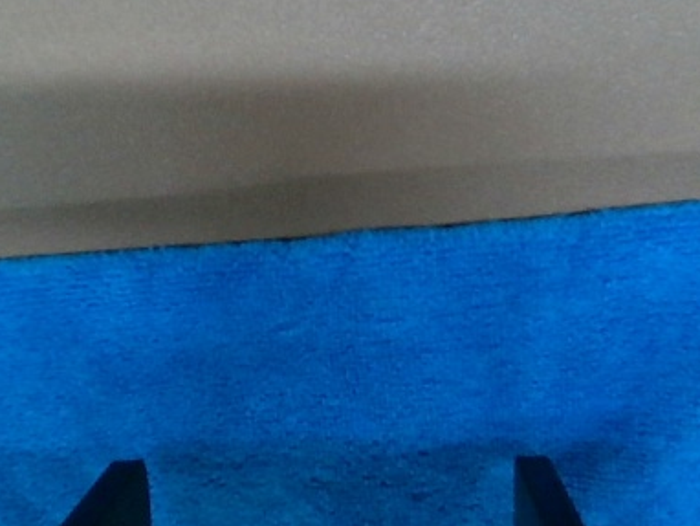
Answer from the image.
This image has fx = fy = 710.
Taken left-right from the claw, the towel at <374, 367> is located 1 cm to the right.
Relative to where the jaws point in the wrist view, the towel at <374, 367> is 3 cm up.
